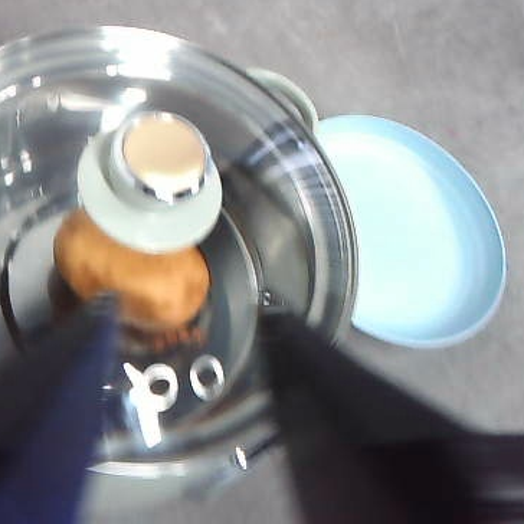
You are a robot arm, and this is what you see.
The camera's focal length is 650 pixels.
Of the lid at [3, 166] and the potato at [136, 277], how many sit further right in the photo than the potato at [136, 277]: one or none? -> None.
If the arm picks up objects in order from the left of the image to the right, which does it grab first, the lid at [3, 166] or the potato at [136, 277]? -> The lid.
